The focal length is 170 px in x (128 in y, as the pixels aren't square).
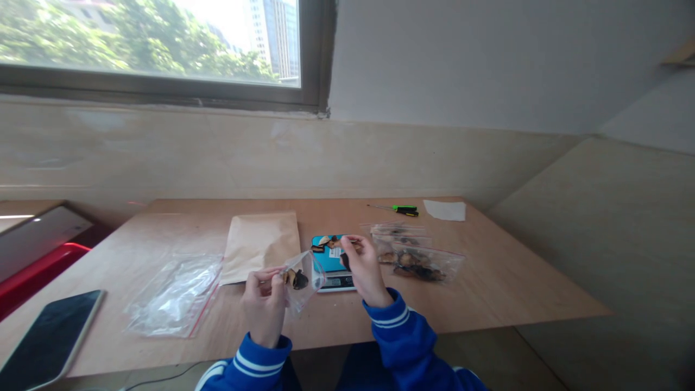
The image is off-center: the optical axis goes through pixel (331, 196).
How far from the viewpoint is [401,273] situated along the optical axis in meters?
0.434

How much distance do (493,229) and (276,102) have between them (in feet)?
2.825

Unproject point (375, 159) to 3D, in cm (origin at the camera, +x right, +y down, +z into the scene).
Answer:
(14.8, -16.5, 58.4)

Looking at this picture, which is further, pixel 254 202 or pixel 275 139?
pixel 254 202

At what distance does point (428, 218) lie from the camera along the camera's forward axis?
2.092 feet

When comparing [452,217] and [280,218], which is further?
[452,217]

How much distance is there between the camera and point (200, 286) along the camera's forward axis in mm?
378

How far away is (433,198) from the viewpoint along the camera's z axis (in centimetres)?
74.4

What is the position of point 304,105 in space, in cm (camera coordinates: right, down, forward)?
(-7.1, -31.0, 44.2)

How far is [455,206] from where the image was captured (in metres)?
0.702

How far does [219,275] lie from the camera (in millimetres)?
401

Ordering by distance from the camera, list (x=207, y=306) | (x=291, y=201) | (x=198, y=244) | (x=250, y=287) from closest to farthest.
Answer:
(x=250, y=287), (x=207, y=306), (x=198, y=244), (x=291, y=201)

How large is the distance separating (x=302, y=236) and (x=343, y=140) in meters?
0.401

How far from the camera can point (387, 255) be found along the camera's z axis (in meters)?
0.482

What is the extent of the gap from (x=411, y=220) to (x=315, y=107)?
559mm

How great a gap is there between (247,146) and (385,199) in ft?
1.827

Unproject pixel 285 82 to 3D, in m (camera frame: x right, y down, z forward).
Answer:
(-0.110, -0.360, 0.411)

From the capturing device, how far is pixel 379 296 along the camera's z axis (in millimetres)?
253

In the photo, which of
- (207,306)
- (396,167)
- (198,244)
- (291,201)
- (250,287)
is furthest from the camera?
(291,201)

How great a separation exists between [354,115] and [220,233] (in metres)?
0.593

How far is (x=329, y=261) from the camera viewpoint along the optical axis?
0.437 metres

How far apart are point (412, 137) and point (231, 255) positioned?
665 millimetres

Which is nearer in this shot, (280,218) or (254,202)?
(280,218)
